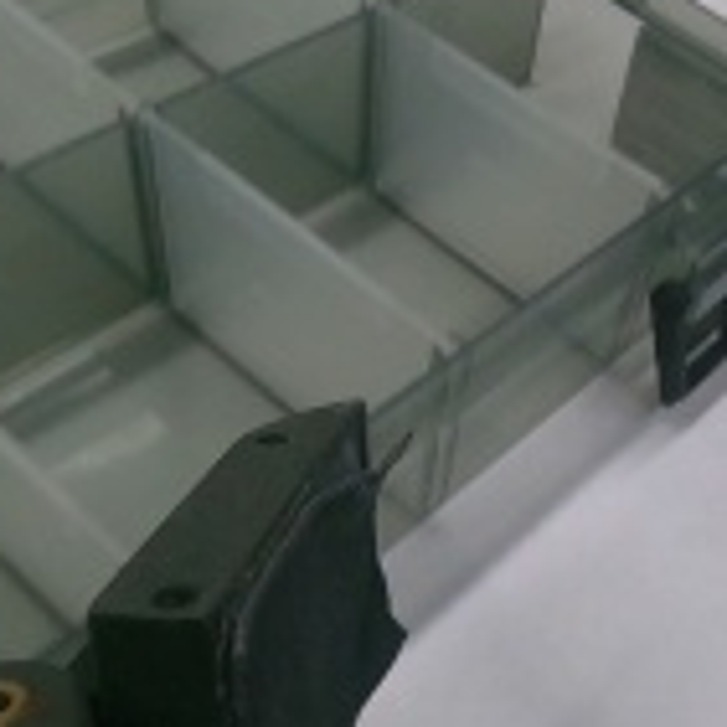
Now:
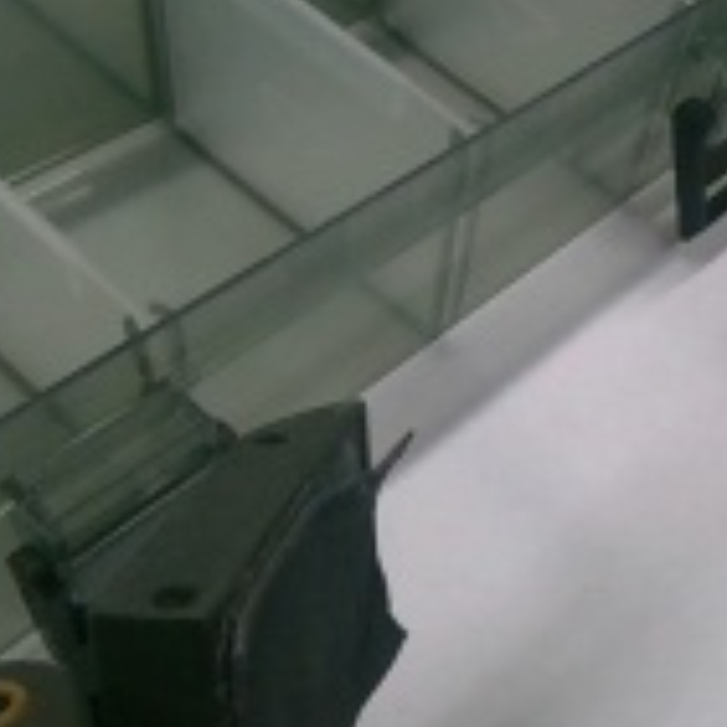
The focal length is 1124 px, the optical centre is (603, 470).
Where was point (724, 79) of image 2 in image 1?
[699, 263]
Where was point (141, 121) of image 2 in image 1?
[139, 302]
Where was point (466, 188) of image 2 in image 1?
[449, 396]
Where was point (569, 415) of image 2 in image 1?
[554, 590]
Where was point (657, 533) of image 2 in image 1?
[640, 711]
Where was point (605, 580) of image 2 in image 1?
out of view
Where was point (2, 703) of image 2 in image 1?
on the gripper
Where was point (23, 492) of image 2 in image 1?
out of view
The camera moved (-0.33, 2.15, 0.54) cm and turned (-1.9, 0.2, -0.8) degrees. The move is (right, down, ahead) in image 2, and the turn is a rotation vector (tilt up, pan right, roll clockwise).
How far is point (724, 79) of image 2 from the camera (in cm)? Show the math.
Match in image 1: (699, 263)
Lens distortion: small
Without the rotation = (699, 263) rotated by (1.9, -0.2, 0.8) degrees = (699, 226)
Disparity in y = 226 - 79 = 147 px
Pixels from centre = 226 - 470 = -244 px
Depth = (focal length * move down - pixels from centre * move ahead) / disparity = (1124 * 2.15 - (-244) * 0.54) / 147 = (2416.6 - (-131.76)) / 147 = 2548.36 / 147 = 17.3 cm
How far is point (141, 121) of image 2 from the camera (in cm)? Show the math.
Match in image 1: (139, 302)
Lens distortion: small
Without the rotation = (139, 302) rotated by (1.9, -0.2, 0.8) degrees = (134, 257)
Disparity in y = 257 - 121 = 136 px
Pixels from centre = 257 - 470 = -213 px
Depth = (focal length * move down - pixels from centre * move ahead) / disparity = (1124 * 2.15 - (-213) * 0.54) / 136 = (2416.6 - (-115.02)) / 136 = 2531.62 / 136 = 18.6 cm
